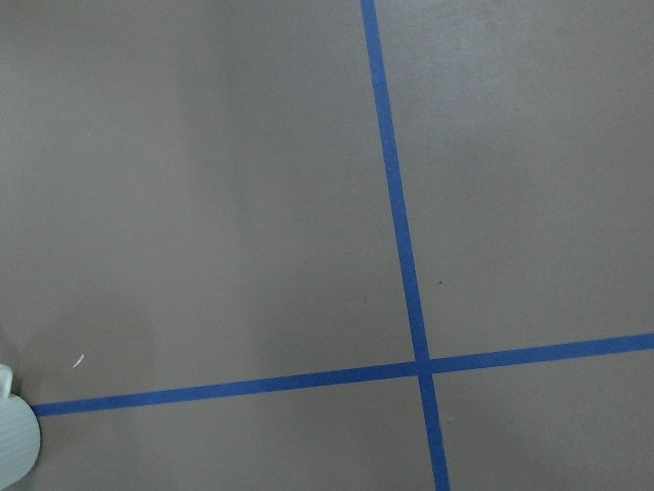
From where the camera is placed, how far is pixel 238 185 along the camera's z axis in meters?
0.361

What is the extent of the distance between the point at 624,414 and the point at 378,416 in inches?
6.26

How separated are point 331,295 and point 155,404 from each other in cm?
16.5

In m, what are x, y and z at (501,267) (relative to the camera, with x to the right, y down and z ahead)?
(0.117, 0.016, 0.321)

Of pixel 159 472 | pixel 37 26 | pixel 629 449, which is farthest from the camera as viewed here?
pixel 37 26

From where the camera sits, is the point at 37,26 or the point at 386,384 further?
the point at 37,26

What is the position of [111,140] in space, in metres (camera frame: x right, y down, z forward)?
(-0.176, -0.084, 0.384)

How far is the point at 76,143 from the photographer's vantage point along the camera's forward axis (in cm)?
39.0

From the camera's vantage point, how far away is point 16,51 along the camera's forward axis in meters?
0.405

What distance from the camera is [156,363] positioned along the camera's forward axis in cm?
37.0

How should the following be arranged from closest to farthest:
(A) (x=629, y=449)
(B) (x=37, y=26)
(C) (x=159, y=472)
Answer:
(A) (x=629, y=449) → (C) (x=159, y=472) → (B) (x=37, y=26)

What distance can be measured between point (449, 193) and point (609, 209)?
103 mm

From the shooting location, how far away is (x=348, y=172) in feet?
1.128

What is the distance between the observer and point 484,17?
0.328 meters

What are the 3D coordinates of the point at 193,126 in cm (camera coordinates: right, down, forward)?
(-10.5, -9.2, 37.0)

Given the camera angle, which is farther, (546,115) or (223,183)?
(223,183)

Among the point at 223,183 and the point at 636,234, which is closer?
the point at 636,234

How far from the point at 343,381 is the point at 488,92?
0.227 metres

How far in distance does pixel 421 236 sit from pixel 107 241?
0.249m

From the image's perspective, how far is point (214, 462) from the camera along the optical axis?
0.358m

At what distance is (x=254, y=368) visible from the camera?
354 millimetres

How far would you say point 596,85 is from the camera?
1.024ft

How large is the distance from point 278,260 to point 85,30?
255mm
